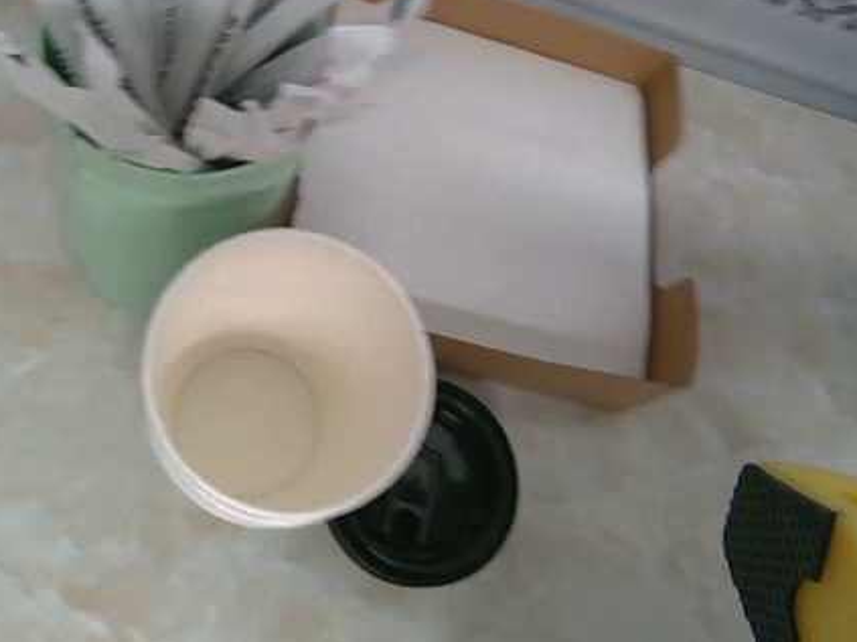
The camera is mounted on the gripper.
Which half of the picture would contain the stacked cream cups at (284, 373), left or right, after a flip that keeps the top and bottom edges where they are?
right
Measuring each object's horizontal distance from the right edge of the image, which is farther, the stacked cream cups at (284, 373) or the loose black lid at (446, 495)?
the stacked cream cups
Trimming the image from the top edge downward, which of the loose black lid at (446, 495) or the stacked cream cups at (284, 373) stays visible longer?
the loose black lid
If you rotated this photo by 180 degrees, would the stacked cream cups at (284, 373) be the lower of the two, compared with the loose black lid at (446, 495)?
yes
